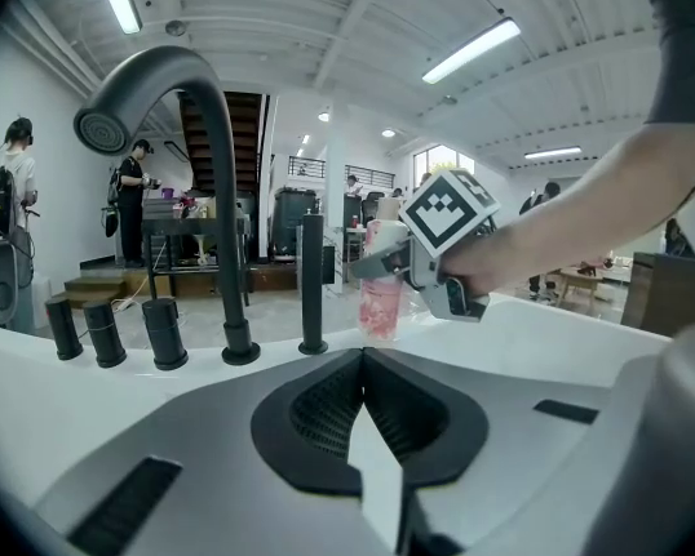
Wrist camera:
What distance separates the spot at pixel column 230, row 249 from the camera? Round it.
22 centimeters
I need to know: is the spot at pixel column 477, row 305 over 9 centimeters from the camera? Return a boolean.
true
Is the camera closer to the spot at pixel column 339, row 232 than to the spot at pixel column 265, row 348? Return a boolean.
false
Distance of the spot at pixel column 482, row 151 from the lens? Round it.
337 centimeters
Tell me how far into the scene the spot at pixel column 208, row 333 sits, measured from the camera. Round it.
136 centimeters
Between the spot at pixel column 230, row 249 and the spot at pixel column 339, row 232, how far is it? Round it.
197 centimeters
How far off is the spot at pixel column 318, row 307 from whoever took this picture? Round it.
28 centimeters
